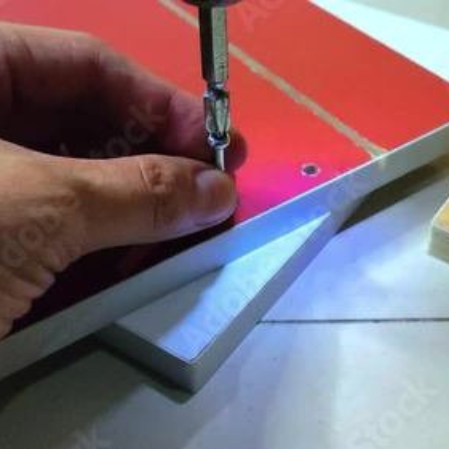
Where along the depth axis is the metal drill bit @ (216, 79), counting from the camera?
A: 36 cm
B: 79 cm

A: 36 cm

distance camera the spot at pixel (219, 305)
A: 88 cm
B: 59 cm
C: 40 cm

C: 40 cm

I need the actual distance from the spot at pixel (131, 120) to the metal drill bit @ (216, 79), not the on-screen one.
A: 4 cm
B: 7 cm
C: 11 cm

B: 7 cm

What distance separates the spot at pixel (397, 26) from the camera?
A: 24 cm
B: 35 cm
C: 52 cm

C: 52 cm

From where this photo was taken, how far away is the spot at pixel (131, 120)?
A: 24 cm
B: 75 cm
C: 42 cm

C: 42 cm

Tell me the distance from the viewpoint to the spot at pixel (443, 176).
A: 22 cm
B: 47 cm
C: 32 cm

B: 47 cm

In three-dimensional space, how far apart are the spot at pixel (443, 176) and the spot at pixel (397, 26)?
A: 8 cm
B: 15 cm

A: 8 cm

